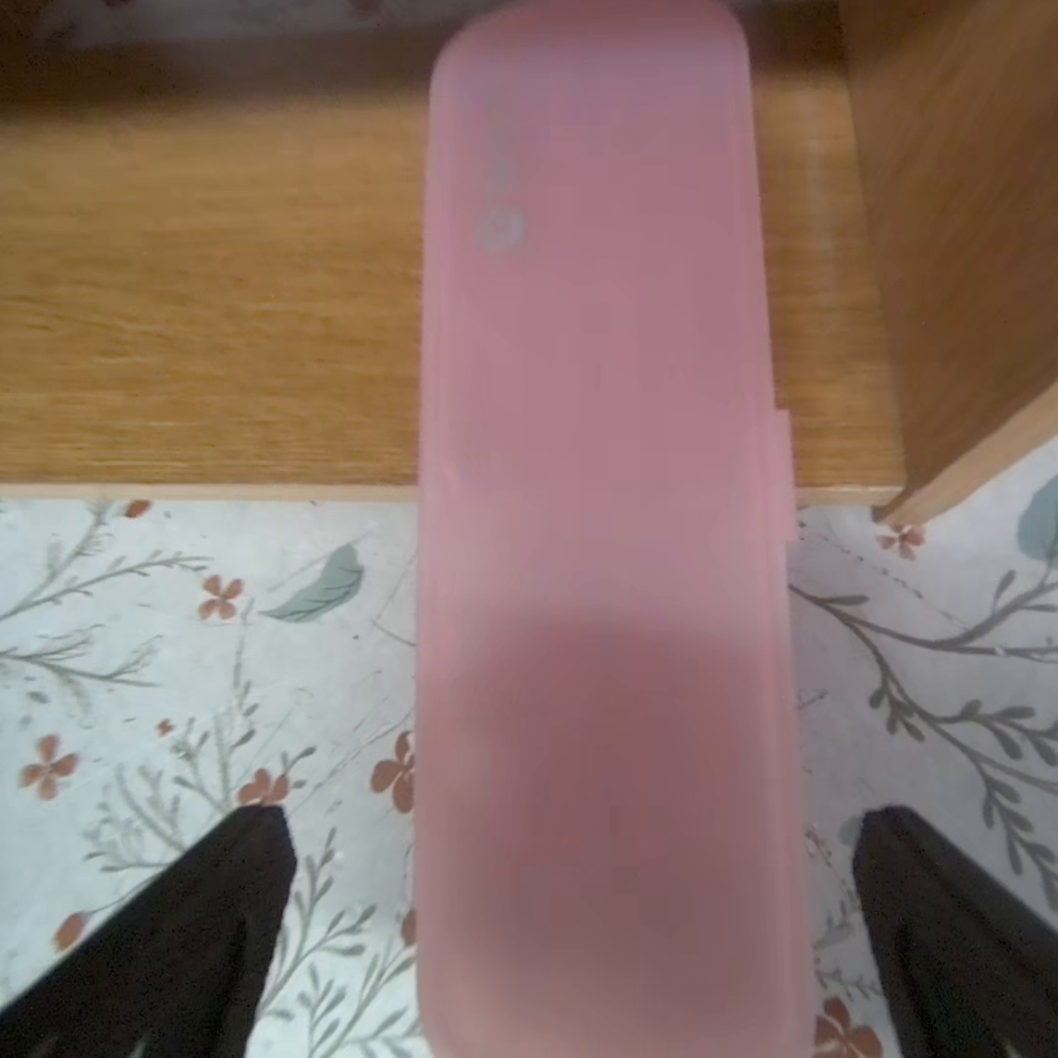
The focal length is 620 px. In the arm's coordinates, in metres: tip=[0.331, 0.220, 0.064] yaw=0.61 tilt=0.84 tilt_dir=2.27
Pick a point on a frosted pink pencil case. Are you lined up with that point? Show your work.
Frosted pink pencil case: at (632, 516)
Going straight down, the gripper lands at: (598, 817)
Gap right in the picture ≈ 0.010 m
Gap up in the picture ≈ 0.054 m
Picture right, in the arm's axes = (cos(yaw), sin(yaw)) = (cos(0.61), sin(0.61)) = (0.820, 0.573)
Picture up, in the arm's axes = (-sin(yaw), cos(yaw)) = (-0.573, 0.820)
Move = gap right × picture right + gap up × picture up = 0.010 × (0.820, 0.573) + 0.054 × (-0.573, 0.820) = (-0.023, 0.050) m
Goal = tip + move = (0.331, 0.220) + (-0.023, 0.050) = (0.308, 0.270) m
Length of the move = √((-0.023)² + 0.050²) = 0.055 m
Lined up (within 0.02 m)? 0.055 ≥ 0.02, so no
